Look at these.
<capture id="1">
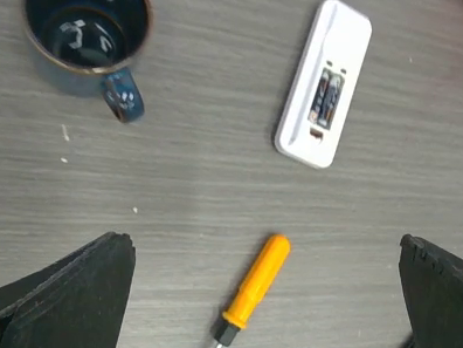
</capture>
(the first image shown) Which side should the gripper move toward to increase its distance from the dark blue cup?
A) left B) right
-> B
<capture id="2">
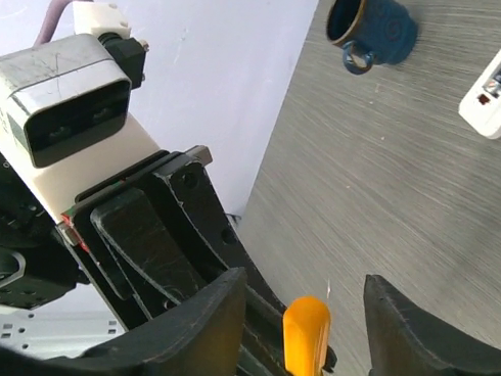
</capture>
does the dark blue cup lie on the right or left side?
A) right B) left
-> A
